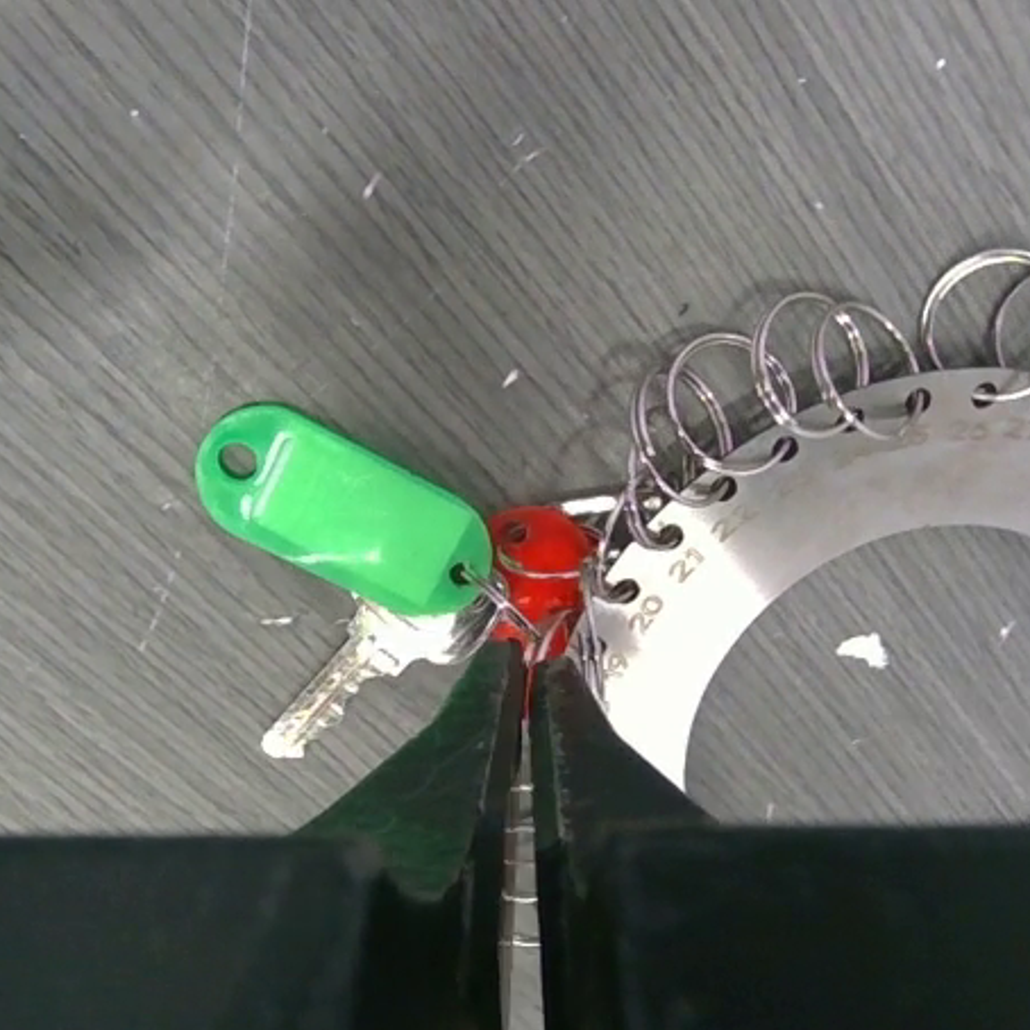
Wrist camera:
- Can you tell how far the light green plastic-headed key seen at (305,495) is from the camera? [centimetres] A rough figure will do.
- 15 centimetres
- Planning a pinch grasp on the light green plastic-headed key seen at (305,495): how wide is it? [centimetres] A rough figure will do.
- 2 centimetres
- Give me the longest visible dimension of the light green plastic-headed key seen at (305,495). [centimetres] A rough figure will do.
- 5 centimetres
